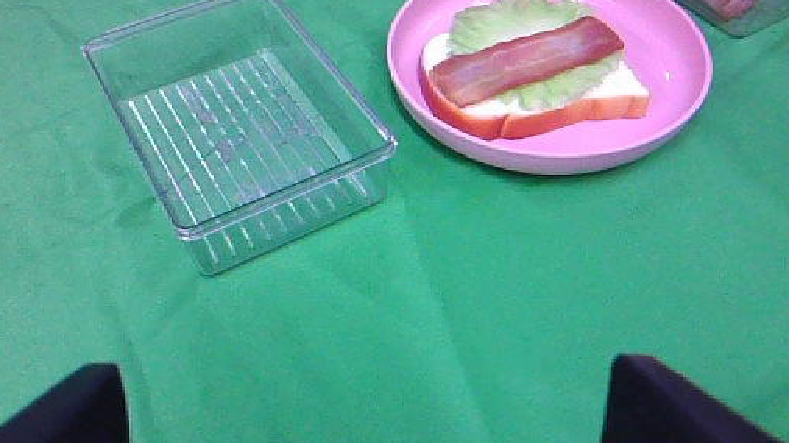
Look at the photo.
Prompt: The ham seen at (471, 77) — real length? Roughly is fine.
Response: 13cm.

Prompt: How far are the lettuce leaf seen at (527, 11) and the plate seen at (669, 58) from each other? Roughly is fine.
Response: 10cm.

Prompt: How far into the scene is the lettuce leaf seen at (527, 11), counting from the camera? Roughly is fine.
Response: 54cm.

